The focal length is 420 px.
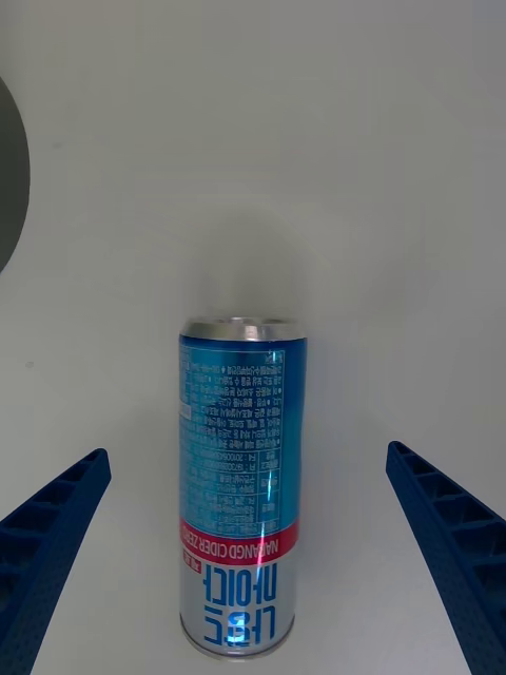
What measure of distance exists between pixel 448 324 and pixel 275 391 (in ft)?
0.259

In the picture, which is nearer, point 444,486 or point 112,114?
point 444,486

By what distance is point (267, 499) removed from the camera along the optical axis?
0.157 m

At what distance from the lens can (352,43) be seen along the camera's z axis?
0.557 feet

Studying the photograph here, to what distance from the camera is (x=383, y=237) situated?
17.5cm

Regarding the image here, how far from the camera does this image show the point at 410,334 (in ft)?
0.576

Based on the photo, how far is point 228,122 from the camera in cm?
19.0

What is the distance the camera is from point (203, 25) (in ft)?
0.618

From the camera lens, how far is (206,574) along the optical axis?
0.528 feet

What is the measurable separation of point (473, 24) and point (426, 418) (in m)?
0.155

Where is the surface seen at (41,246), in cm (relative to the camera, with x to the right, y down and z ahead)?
(-11.8, -5.3, 23.1)

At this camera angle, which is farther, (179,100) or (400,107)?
(179,100)

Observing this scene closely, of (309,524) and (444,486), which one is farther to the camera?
(309,524)

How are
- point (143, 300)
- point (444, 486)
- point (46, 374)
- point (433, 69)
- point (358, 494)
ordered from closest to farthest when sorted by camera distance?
point (444, 486)
point (433, 69)
point (358, 494)
point (143, 300)
point (46, 374)

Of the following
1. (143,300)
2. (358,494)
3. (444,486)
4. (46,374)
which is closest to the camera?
(444,486)

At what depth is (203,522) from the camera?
159 mm

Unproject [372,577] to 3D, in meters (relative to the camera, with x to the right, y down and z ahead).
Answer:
(0.057, 0.112, 0.193)

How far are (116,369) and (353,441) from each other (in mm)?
129

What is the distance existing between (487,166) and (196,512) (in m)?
0.176

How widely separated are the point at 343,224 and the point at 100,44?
154 mm

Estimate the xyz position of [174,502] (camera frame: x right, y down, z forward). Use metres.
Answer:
(-0.041, 0.088, 0.223)

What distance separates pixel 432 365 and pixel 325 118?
0.377 feet

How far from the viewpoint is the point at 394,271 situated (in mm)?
175
